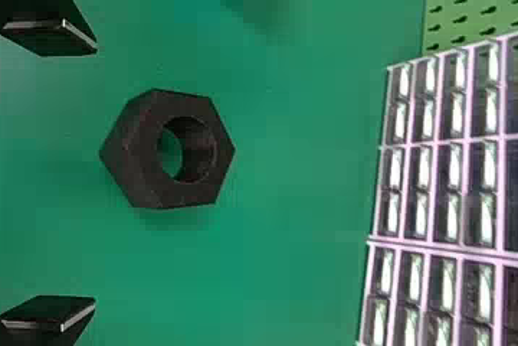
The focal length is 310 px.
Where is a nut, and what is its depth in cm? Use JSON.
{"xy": [128, 154], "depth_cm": 20.2}
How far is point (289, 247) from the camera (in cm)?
38.9
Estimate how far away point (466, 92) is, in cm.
47.5
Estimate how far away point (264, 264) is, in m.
0.36
